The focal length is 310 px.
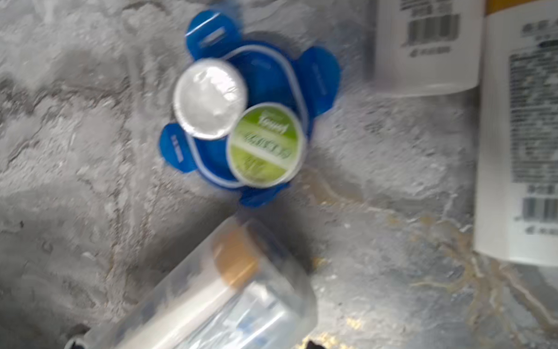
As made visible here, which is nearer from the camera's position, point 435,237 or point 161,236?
point 435,237

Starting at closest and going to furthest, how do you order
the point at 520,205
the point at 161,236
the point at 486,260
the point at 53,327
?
the point at 520,205 < the point at 486,260 < the point at 161,236 < the point at 53,327

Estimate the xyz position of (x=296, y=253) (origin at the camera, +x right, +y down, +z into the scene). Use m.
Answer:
(0.009, 0.047, 0.205)

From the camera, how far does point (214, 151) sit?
20.5 cm

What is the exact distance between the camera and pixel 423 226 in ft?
0.636

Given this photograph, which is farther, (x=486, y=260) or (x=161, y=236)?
(x=161, y=236)

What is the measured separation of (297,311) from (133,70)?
18.8 cm

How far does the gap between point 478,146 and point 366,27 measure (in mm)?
80

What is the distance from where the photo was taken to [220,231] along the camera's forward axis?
16.7 cm

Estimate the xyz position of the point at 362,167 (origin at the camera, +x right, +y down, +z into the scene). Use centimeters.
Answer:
(4.4, -0.4, 19.6)

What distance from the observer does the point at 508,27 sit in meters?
0.165

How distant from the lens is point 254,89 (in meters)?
0.196

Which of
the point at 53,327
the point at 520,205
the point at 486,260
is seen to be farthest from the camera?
the point at 53,327

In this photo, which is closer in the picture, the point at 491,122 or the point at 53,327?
the point at 491,122

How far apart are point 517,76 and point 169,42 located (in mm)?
186

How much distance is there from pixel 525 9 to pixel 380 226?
0.106 m

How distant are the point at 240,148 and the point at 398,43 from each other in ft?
0.299

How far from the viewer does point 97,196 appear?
0.227 metres

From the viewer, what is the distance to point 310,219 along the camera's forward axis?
203 mm

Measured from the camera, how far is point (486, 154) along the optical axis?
0.179 meters

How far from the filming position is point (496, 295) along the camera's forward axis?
191 mm

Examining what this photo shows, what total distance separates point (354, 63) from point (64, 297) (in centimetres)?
28.6

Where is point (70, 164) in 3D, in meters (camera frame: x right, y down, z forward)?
(-0.176, -0.008, 0.229)
